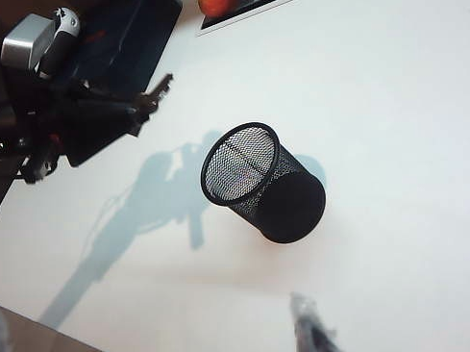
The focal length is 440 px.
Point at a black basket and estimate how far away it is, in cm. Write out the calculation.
Pixel: (292, 200)
Opposite edges: (217, 141), (308, 232)
Apparent size = √((308 − 217)² + (232 − 141)²) = 129 px
Real size ≈ 12.8 cm
Distance = focal length × real size / apparent size = 440 × 12.8 / 129 = 43.7 cm
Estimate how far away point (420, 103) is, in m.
0.433
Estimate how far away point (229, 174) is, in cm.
45.4
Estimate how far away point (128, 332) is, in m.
0.539
